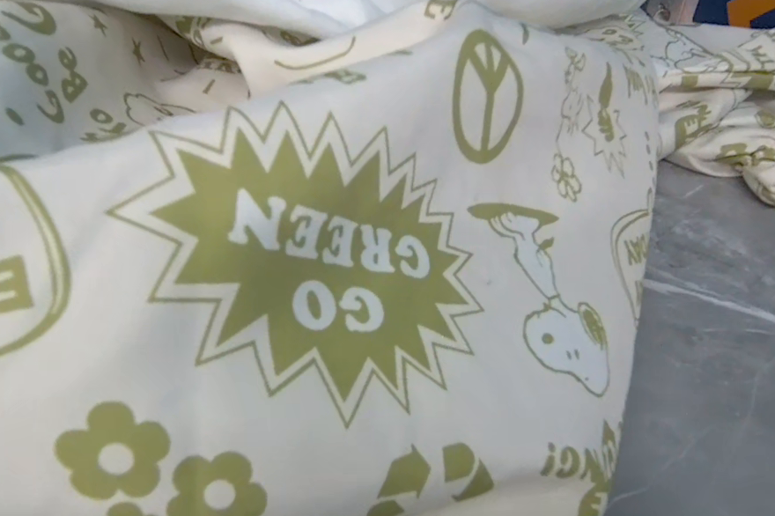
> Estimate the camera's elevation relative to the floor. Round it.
19 centimetres
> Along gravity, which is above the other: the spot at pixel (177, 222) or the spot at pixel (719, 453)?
The spot at pixel (177, 222)
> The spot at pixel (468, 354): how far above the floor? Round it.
8 centimetres
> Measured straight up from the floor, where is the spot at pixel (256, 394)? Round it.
9 centimetres
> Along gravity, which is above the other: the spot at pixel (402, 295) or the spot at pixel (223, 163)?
The spot at pixel (223, 163)
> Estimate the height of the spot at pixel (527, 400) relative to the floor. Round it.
7 centimetres
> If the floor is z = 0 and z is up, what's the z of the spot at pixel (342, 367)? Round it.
9 centimetres
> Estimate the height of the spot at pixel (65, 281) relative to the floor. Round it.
12 centimetres
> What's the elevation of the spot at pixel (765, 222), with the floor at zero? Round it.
0 centimetres
